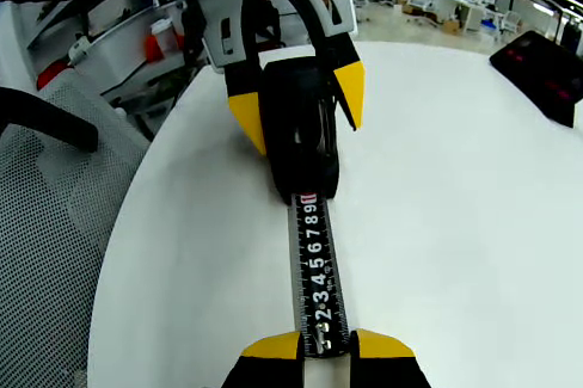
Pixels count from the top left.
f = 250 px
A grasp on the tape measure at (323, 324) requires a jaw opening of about 0.024m.
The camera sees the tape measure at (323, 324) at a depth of 0.115m.
